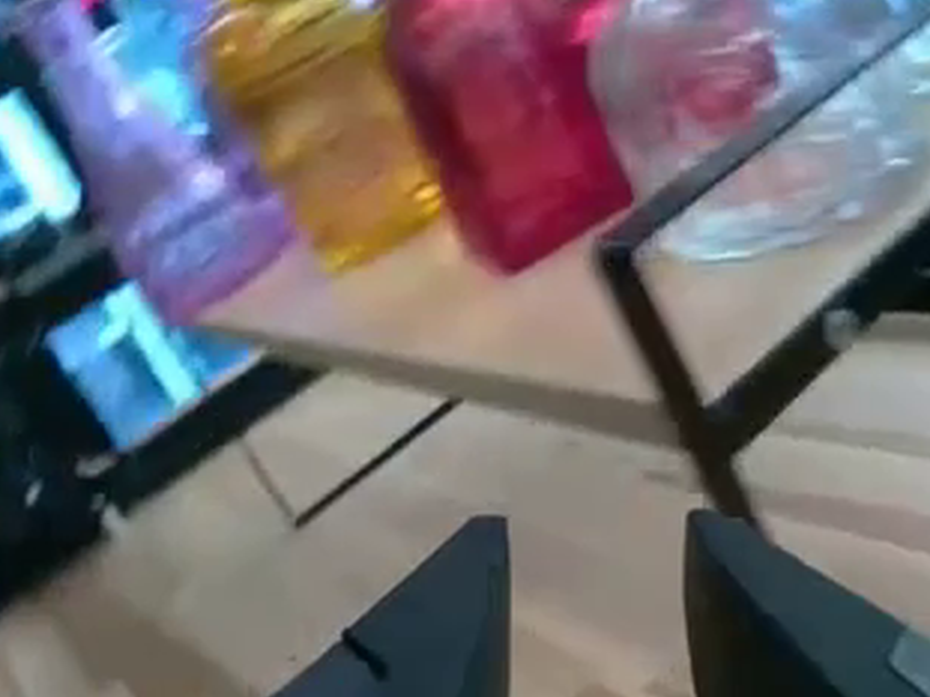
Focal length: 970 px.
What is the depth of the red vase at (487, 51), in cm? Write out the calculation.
Actual size ≈ 5.1 cm
Edges: (402, 85), (569, 19)
Size in the image = √((569 − 402)² + (85 − 19)²) = 180 px
Distance = focal length × actual size ÷ size in the image = 970 × 5.1 ÷ 180 = 27.5 cm
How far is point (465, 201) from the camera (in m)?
0.28
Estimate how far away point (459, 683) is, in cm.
6.8
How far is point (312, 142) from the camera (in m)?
0.36
